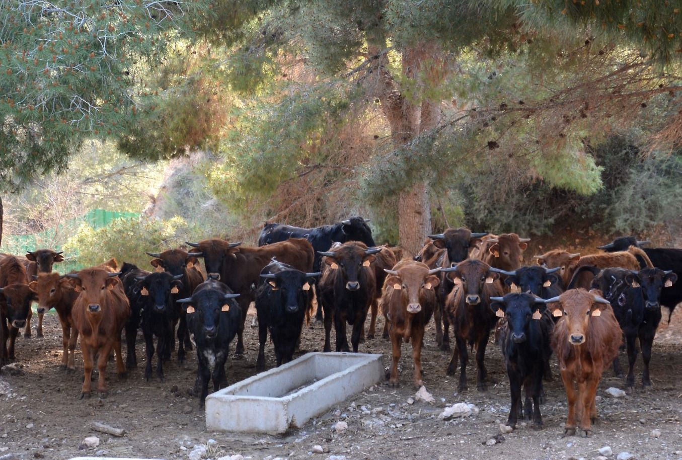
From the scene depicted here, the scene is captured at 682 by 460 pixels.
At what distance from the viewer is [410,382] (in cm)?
998

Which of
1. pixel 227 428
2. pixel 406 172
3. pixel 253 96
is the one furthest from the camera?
pixel 253 96

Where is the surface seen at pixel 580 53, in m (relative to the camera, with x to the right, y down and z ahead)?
(3.33, -2.46, 10.87)

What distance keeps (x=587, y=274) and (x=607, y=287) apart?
1277mm

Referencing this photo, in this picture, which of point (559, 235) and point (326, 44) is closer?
point (326, 44)

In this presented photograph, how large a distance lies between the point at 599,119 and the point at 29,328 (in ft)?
33.2

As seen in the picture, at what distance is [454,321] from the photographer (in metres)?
9.84

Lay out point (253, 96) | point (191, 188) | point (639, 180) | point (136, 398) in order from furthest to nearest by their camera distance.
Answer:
point (191, 188) → point (639, 180) → point (253, 96) → point (136, 398)

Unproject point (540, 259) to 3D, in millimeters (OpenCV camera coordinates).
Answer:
(3116, 459, 12203)

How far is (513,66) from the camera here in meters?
11.9

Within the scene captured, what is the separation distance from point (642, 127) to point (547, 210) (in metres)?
6.32

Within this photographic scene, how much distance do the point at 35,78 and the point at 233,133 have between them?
18.7ft

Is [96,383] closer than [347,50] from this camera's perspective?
Yes

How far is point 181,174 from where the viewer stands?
3120cm

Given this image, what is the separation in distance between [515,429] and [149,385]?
489 centimetres

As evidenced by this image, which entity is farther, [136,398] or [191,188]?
[191,188]

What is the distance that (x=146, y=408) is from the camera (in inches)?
363

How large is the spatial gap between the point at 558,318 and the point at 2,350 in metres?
7.65

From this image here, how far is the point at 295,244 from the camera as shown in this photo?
44.7 feet

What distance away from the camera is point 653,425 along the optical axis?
25.8 feet

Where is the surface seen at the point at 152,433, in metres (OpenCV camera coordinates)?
(-1.98, 2.14, 8.25)

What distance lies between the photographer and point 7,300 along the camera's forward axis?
11.0 meters

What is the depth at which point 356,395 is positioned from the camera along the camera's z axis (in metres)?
9.34
